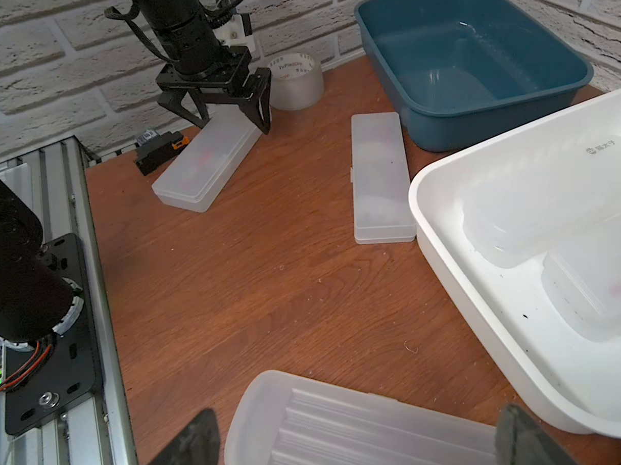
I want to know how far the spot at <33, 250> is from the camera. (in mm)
320 mm

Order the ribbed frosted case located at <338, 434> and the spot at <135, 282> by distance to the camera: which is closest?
the ribbed frosted case located at <338, 434>

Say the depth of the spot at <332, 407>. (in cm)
26.7 cm

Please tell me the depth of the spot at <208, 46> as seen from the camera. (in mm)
404 mm

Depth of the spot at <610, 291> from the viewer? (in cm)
24.3 cm

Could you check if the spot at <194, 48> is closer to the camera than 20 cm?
no

